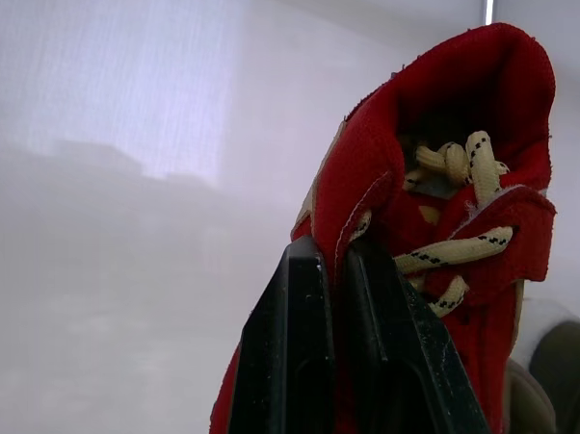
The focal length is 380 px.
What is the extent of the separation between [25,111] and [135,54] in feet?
0.470

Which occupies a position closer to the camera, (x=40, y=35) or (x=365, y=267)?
(x=365, y=267)

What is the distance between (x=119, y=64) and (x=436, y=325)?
1.681ft

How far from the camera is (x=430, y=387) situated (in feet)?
0.186

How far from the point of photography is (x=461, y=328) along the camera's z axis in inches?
3.66

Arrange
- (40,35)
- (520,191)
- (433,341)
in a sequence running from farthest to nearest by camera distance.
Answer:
(40,35) > (520,191) > (433,341)

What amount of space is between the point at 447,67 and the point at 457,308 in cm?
6.0

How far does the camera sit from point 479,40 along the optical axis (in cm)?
9.1

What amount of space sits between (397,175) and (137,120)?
456 mm

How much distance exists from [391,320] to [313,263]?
20 millimetres

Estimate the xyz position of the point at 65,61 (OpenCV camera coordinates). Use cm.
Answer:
(-26.8, -18.6, 45.2)

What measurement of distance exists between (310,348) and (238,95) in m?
0.495

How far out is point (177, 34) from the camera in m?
0.495

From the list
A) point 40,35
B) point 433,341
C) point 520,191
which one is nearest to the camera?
point 433,341

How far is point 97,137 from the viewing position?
0.460m

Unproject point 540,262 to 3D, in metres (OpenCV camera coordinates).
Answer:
(0.063, 0.011, 0.093)

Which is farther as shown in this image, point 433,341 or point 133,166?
point 133,166

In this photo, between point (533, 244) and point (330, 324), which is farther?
point (533, 244)

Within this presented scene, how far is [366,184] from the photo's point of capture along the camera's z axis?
0.086m

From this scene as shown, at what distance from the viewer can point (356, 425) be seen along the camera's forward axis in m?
0.074

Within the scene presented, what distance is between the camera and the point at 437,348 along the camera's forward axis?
62 mm

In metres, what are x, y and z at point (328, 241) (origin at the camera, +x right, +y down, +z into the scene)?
(0.009, 0.005, 0.087)

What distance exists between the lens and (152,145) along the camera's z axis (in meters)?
0.479
